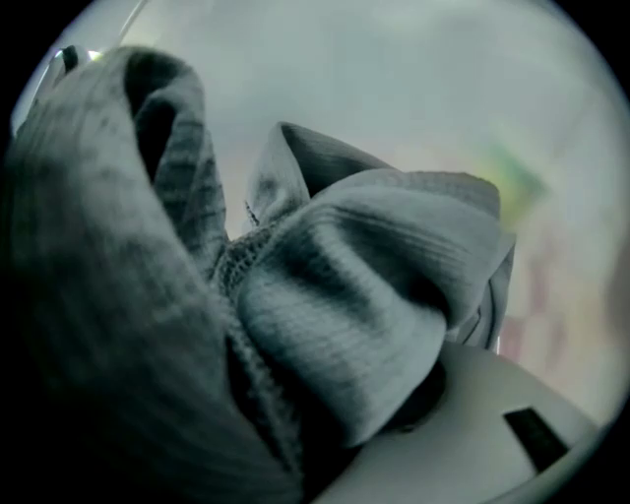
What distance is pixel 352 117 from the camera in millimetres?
749
